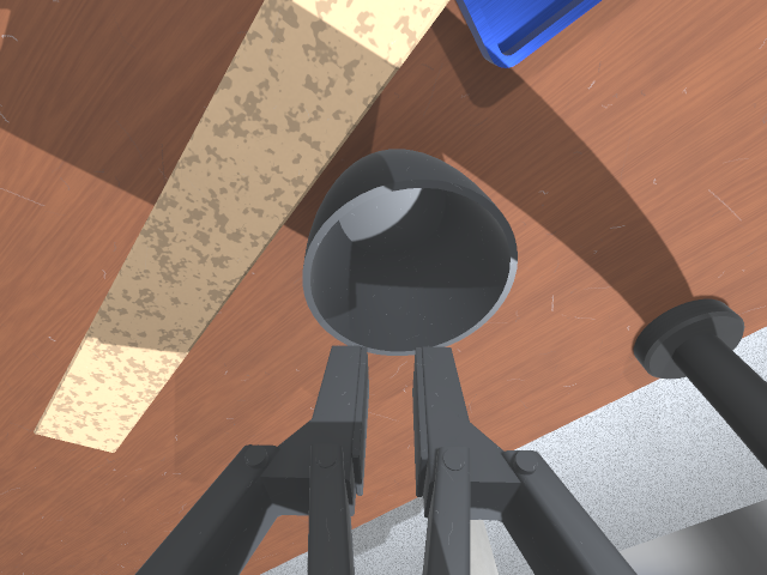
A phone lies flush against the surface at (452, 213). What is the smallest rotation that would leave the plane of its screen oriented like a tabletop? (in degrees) 72 degrees
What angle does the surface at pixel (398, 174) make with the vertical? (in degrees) 2 degrees
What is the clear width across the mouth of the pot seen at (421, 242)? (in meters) 0.102 meters
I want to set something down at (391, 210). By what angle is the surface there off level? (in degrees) 0 degrees
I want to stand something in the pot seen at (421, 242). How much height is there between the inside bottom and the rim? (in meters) 0.082 meters
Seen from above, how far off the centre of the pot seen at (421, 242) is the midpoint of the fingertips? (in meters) 0.037 meters
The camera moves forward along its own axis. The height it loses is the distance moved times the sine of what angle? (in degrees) 52 degrees
